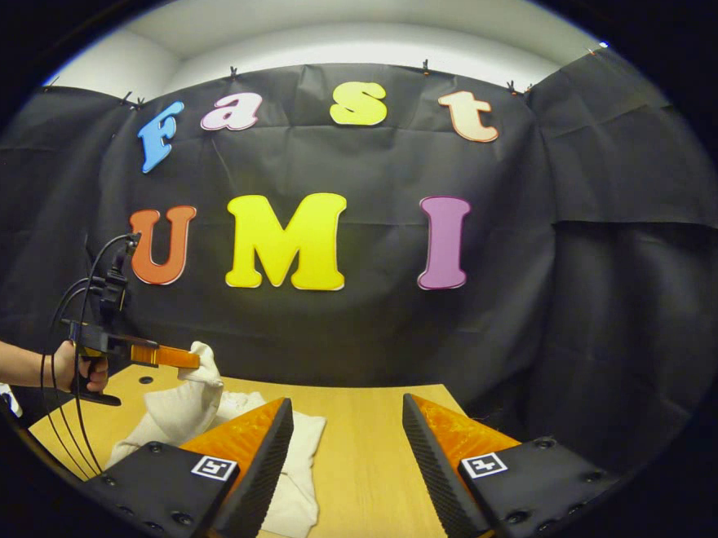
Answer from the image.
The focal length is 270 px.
Determine whether the spot at pixel x=345, y=387 is positioned at a distance of less than 100 cm from the camera.
Answer: Yes
How far does the camera sit from the spot at pixel x=555, y=294? Use centimetres. Just the number.
Answer: 69.9
Find out if the spot at pixel x=240, y=351 is farther than 100 cm from the camera
Answer: No
